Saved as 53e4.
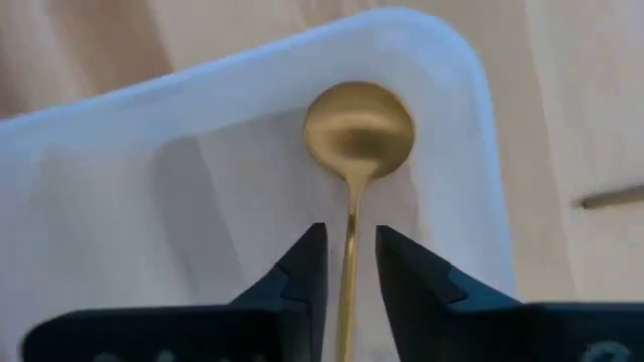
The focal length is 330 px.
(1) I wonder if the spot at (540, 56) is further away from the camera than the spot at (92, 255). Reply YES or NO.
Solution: NO.
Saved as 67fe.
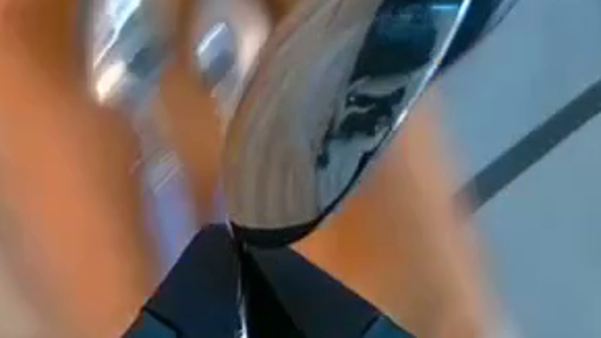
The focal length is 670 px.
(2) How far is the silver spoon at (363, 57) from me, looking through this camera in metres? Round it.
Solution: About 0.09m.
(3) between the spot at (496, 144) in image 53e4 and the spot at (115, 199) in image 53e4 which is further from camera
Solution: The spot at (115, 199) in image 53e4.
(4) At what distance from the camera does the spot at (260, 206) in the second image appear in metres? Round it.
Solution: About 0.10m.
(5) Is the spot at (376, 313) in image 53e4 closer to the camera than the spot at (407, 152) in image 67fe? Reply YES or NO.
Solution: YES.
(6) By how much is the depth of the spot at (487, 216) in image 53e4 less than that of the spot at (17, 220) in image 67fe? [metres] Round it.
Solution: 0.08m.
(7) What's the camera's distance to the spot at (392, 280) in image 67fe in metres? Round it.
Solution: About 0.29m.
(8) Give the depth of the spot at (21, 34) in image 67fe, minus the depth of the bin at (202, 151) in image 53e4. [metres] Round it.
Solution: 0.07m.
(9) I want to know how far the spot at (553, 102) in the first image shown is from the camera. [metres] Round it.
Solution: About 0.13m.
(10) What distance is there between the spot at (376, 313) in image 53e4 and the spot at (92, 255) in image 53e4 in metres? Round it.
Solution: About 0.14m.
